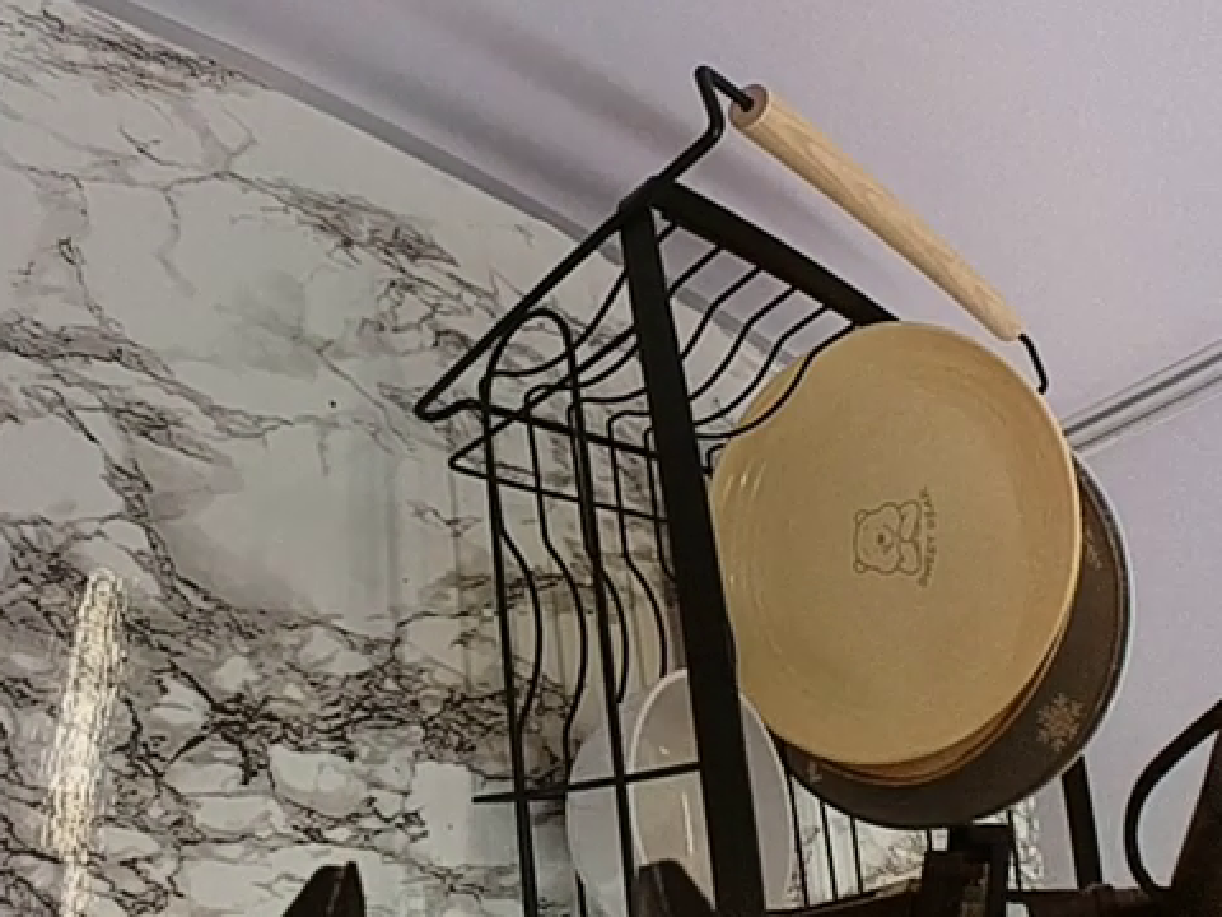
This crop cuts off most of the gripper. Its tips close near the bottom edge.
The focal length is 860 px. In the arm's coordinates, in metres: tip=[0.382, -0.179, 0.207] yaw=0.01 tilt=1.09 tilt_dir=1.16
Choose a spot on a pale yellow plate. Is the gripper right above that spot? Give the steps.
Pale yellow plate: pixel (897, 520)
Where the gripper would land: (112, 882)
Error right in the picture ≈ 0.278 m
Error up in the picture ≈ 0.152 m
Picture right, in the arm's axes = (cos(yaw), sin(yaw)) = (cos(0.01), sin(0.01)) = (1.000, 0.010)
Picture up, in the arm's axes = (-sin(yaw), cos(yaw)) = (-0.010, 1.000)
Move = error right · picture right + error up · picture up = 0.278 · (1.000, 0.010) + 0.152 · (-0.010, 1.000) = (0.276, 0.155) m
New position = tip + move = (0.382, -0.179) + (0.276, 0.155) = (0.658, -0.024) m
Distance to move = √(0.276² + 0.155²) = 0.317 m
Lined up (within 0.02 m)? 0.317 ≥ 0.02, so no
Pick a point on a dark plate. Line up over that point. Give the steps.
Dark plate: pixel (1062, 717)
Where the gripper would land: (112, 882)
Error right in the picture ≈ 0.338 m
Error up in the picture ≈ 0.054 m
Picture right, in the arm's axes = (cos(yaw), sin(yaw)) = (cos(0.01), sin(0.01)) = (1.000, 0.010)
Picture up, in the arm's axes = (-sin(yaw), cos(yaw)) = (-0.010, 1.000)
Move = error right · picture right + error up · picture up = 0.338 · (1.000, 0.010) + 0.054 · (-0.010, 1.000) = (0.337, 0.057) m
New position = tip + move = (0.382, -0.179) + (0.337, 0.057) = (0.719, -0.122) m
Distance to move = √(0.337² + 0.057²) = 0.342 m
Lined up before the move (within 0.02 m)? 0.342 ≥ 0.02, so no
